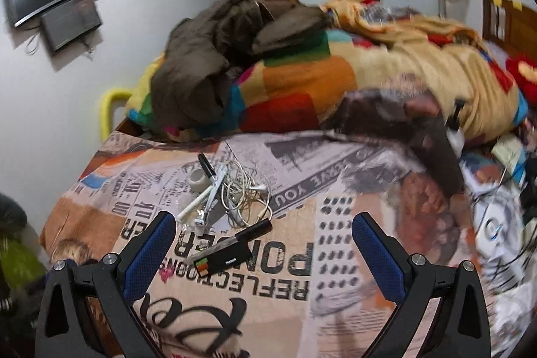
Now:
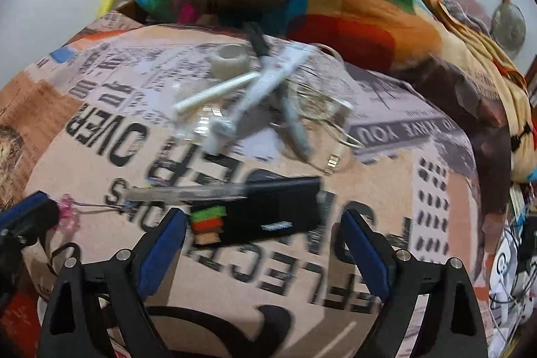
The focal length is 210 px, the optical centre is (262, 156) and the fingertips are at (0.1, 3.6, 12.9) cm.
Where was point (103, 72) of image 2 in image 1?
[131, 195]
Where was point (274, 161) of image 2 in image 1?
[228, 231]
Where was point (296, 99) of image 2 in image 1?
[230, 198]
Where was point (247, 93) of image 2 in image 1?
[207, 202]
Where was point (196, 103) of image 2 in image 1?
[187, 212]
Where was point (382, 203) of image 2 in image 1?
[289, 238]
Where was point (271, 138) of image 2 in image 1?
[227, 219]
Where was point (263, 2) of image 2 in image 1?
[209, 121]
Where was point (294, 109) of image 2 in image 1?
[230, 204]
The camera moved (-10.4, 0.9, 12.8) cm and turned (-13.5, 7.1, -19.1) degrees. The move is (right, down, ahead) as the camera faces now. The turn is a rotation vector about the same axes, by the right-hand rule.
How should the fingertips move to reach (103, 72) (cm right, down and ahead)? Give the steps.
In image 1: (131, 195)
Lens distortion: too large to triangulate
Depth ≈ 20.2 cm
Right of the camera ≈ -21.0 cm
Down from the camera ≈ -11.1 cm
From the fingertips = (right, down, depth) - fingertips = (-21.0, -11.1, 20.2) - (0.1, 3.6, 12.9) = (-21.1, -14.7, 7.3) cm
Between the fingers? no
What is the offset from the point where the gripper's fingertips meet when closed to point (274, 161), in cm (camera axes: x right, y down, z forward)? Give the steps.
In image 1: (228, 231)
Lens distortion: small
Corrected for the turn = (228, 231) rotated by (13.5, -7.1, 19.1) degrees = (189, 162)
Disparity in x = 189 - 274 = -85 px
Pixels from centre = 189 - 262 = -73 px
Depth = (focal length × move right - pixels from centre × move ahead) / disparity = (210 × (-10.4) - (-73) × 12.8) / (-85) = (-2184 - (-934.4)) / (-85) = -1249.6 / (-85) = 14.7 cm
Right of the camera = (x - centre x) × depth / focal length = (274 - 262) × 14.7 / 210 = 0.8 cm
Down from the camera = (y - centre y) × depth / focal length = (161 - 156) × 14.7 / 210 = 0.3 cm
From the fingertips = (right, down, depth) - fingertips = (0.8, 0.3, 14.7) - (0.1, 3.6, 12.9) = (0.7, -3.3, 1.8) cm
Between the fingers? no
